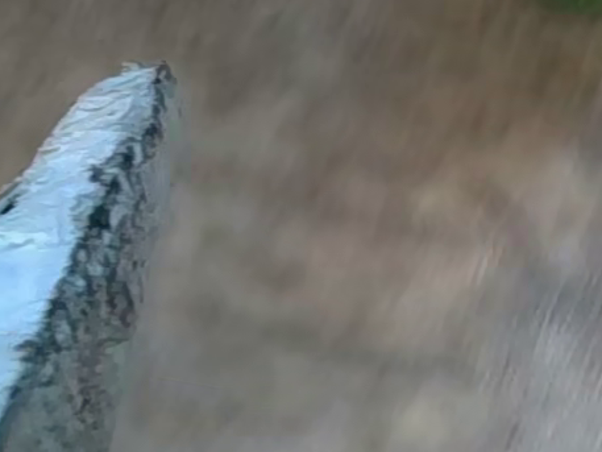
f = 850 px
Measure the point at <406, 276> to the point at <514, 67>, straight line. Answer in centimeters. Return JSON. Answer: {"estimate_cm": 7.6}
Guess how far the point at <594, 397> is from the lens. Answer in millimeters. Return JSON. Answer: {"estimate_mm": 261}
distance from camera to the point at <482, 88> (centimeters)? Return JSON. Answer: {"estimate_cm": 21.8}
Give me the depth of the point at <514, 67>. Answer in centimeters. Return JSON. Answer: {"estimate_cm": 21.2}
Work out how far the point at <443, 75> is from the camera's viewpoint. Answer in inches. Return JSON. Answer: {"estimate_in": 8.7}
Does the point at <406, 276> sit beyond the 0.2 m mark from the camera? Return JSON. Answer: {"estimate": true}
